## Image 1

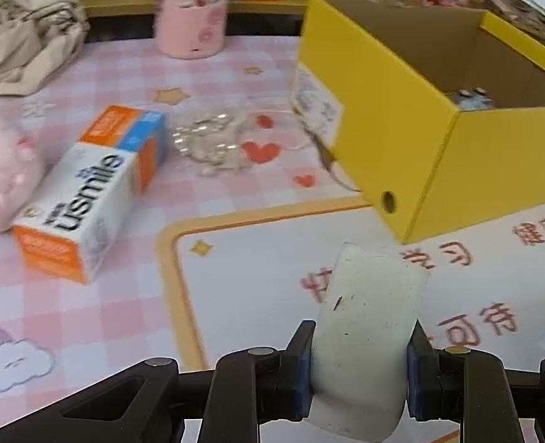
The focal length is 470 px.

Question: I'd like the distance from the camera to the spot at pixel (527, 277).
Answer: 13.0 inches

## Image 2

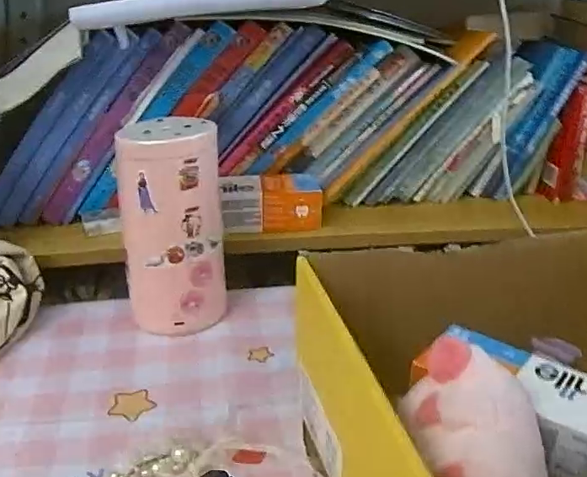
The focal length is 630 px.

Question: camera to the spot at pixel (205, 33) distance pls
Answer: 23.0 inches

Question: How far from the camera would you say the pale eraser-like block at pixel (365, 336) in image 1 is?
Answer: 4.9 inches

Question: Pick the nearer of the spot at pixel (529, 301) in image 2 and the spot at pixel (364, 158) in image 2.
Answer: the spot at pixel (529, 301) in image 2

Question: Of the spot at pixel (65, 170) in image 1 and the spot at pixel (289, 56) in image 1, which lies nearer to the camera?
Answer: the spot at pixel (65, 170) in image 1

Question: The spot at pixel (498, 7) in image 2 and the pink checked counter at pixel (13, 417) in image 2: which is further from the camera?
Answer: the spot at pixel (498, 7) in image 2

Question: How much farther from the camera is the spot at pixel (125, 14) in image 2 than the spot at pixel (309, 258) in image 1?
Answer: 6.0 inches

